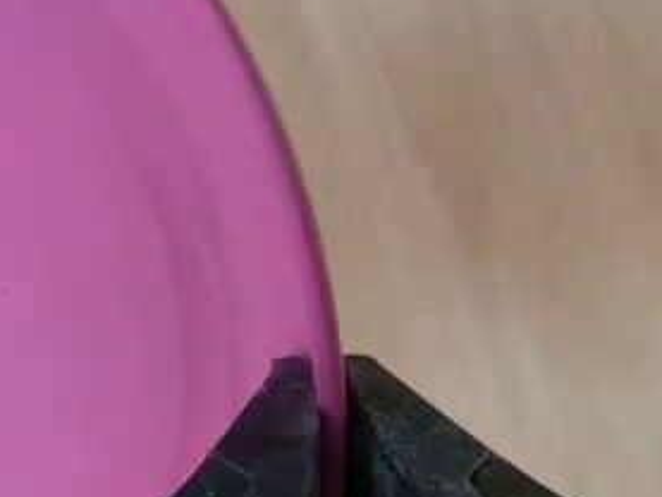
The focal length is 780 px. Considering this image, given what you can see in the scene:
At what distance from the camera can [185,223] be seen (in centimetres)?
12.1

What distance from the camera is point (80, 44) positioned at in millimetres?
120

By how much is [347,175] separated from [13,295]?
160 mm

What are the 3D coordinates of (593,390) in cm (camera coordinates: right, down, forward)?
(8.4, 4.6, 25.5)

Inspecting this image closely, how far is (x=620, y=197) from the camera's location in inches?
9.45

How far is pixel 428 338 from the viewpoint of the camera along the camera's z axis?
0.282 meters

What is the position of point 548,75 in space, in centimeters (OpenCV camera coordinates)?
(6.6, -5.3, 24.4)

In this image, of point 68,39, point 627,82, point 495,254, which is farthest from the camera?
point 495,254

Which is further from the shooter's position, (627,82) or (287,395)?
(627,82)

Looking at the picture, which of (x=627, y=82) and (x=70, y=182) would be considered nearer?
(x=70, y=182)

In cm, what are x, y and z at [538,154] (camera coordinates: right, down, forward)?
(6.5, -2.9, 24.9)

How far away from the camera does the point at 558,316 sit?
0.841 feet

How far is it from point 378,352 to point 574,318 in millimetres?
74

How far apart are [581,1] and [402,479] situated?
198 millimetres

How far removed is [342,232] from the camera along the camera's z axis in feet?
0.957

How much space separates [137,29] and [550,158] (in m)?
0.167

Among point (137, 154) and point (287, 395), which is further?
point (137, 154)

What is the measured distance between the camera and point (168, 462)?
135 mm

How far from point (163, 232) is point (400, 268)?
16.6 centimetres

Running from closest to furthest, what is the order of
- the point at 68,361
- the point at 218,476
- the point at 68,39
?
the point at 218,476 → the point at 68,39 → the point at 68,361

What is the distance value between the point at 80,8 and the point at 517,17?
0.163 metres

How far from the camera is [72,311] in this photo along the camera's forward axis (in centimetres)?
13.9

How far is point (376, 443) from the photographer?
0.268 ft
